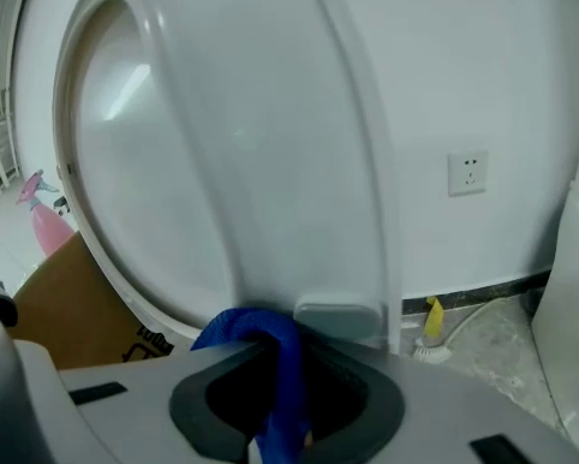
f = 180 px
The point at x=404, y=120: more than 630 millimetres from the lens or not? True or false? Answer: false
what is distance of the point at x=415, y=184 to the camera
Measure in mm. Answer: Roughly 311 millimetres.
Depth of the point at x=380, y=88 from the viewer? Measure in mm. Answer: The camera is 238 millimetres from the point at x=380, y=88.
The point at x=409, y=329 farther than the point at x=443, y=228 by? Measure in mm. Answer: It's 132 millimetres farther away.
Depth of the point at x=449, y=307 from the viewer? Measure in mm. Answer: About 446 millimetres from the camera.
